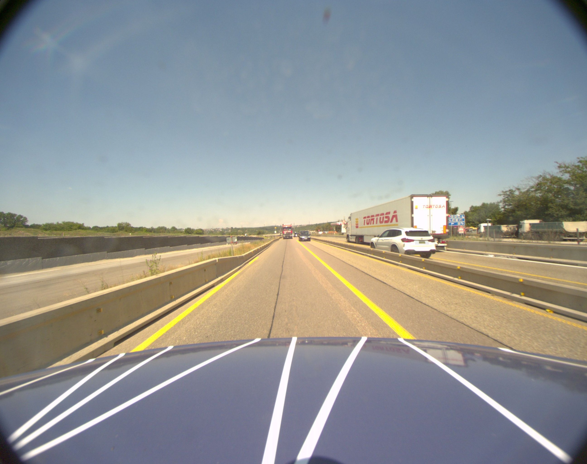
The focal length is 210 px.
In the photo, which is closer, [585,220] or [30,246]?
[30,246]

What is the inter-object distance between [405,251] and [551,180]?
5053cm

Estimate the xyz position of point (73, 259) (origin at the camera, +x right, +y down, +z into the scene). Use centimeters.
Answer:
(-3552, 396, 3314)

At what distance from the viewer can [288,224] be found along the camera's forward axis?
184 ft

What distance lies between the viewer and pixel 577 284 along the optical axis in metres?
6.46

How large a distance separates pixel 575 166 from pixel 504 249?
1940 inches

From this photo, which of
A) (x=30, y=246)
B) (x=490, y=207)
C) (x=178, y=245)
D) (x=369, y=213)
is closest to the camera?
(x=369, y=213)

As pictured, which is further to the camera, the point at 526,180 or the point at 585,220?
the point at 526,180

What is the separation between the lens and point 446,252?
9.08m

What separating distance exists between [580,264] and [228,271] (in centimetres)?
1395

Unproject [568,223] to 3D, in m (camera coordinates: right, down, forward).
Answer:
(45.53, -1.88, 34.31)

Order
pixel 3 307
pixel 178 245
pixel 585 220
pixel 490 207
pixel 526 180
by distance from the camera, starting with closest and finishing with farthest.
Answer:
pixel 3 307 → pixel 585 220 → pixel 526 180 → pixel 178 245 → pixel 490 207

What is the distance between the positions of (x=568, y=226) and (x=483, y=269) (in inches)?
1475

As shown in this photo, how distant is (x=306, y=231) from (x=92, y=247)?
3817 centimetres

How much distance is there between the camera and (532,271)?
8462 millimetres

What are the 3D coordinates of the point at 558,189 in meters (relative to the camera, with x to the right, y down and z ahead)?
(47.44, -8.06, 37.12)

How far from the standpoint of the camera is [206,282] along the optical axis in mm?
5947

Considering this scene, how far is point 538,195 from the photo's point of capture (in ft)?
131

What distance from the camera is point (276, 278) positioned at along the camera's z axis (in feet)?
24.8

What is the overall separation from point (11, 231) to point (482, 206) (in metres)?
157

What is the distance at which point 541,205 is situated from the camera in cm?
3798

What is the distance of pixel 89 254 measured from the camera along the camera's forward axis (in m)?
35.8
